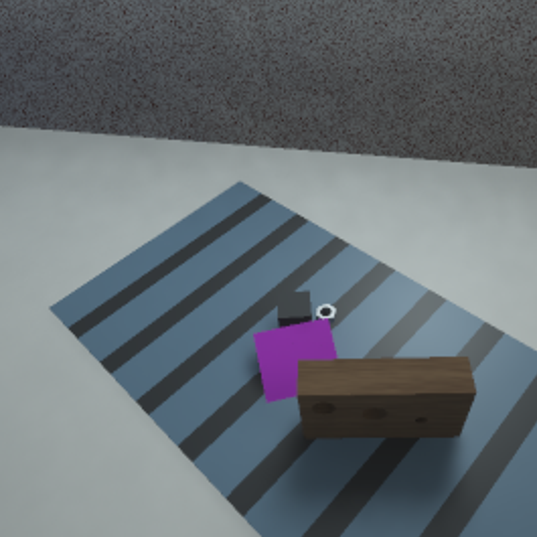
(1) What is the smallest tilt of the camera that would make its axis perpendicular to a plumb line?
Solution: approx. 46°
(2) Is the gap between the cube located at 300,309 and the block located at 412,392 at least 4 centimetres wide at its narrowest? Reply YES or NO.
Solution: YES
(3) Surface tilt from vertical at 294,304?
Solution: approx. 90°
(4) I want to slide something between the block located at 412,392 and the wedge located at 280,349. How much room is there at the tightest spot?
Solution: approx. 1 centimetre
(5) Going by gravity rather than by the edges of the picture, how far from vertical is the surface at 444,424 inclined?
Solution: approx. 0°
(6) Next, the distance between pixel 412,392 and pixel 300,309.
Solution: approx. 13 centimetres
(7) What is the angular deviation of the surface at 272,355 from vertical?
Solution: approx. 67°
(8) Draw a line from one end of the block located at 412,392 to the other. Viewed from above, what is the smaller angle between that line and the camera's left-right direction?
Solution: approx. 4°
